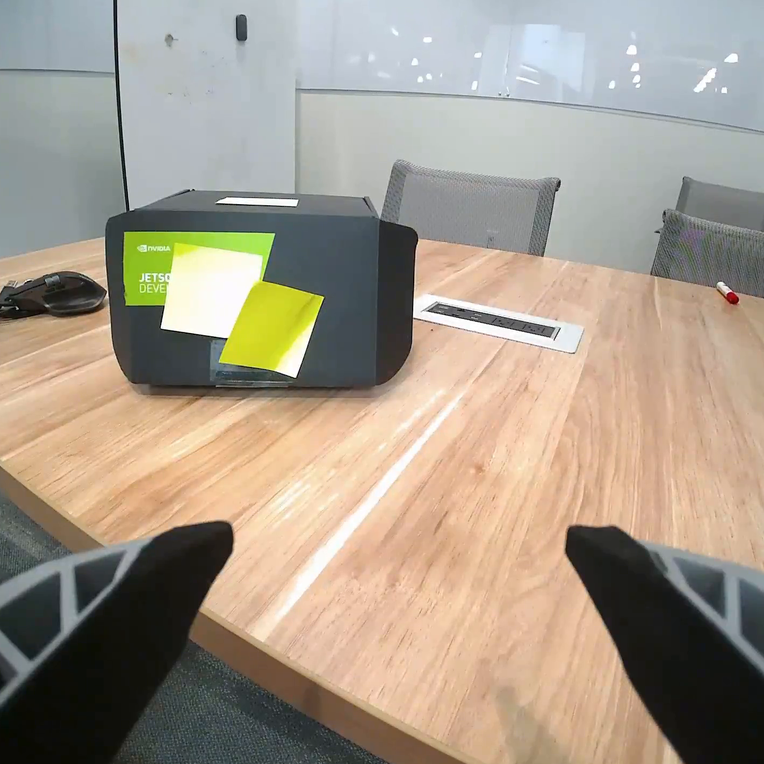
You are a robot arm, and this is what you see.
Question: Tell me the width of the yellow sticky note located at <273, 330> in the real world.
Answer: 6.5 centimeters

Question: From this vantage point, how far off is the yellow sticky note located at <273, 330>?
Answer: 45.4 centimeters

